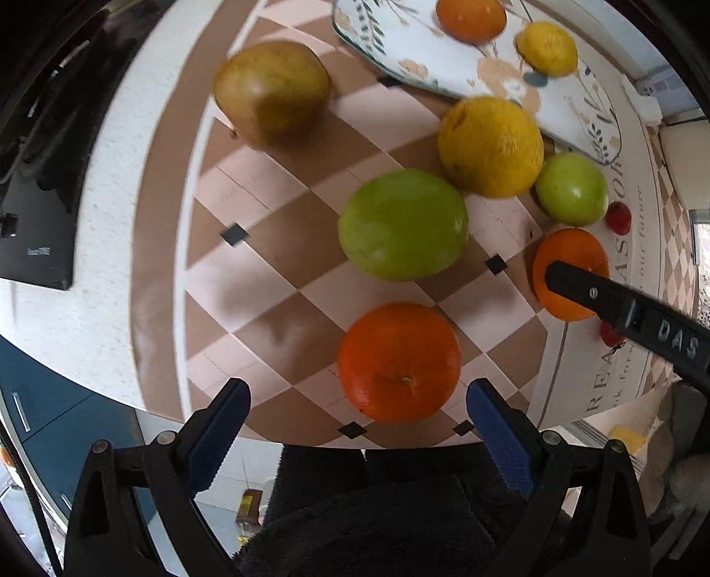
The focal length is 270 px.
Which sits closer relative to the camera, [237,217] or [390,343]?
[390,343]

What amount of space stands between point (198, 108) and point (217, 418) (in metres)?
0.197

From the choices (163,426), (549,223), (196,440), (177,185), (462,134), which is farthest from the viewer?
(163,426)

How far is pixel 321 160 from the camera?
146 millimetres

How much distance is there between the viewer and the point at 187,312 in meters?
0.151

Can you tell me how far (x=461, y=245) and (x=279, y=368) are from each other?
12.5 centimetres

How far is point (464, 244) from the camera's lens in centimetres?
11.9

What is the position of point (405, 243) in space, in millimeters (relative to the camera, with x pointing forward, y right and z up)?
(108, 20, 23)

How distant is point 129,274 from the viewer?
144 millimetres

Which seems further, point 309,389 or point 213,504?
point 213,504

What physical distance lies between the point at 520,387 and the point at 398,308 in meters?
0.133

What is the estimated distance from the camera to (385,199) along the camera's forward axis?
0.352ft

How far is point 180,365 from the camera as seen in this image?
0.155 m

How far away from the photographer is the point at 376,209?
0.107 meters

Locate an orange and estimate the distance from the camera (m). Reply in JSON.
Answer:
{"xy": [399, 362], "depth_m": 0.117}

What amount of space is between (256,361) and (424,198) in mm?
133

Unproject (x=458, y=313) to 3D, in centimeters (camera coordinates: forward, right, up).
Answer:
(16.5, 6.4, -0.7)

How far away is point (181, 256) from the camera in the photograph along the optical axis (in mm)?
147
